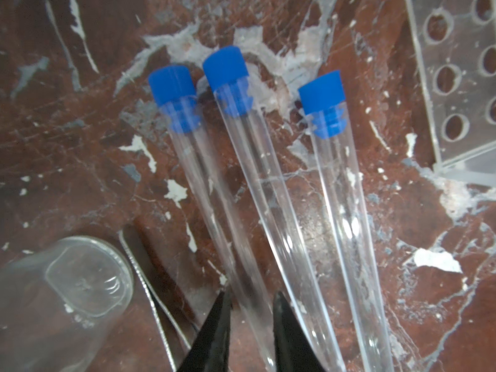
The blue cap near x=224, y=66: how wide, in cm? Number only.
1.5
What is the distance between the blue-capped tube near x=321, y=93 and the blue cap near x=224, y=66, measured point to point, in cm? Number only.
3.7
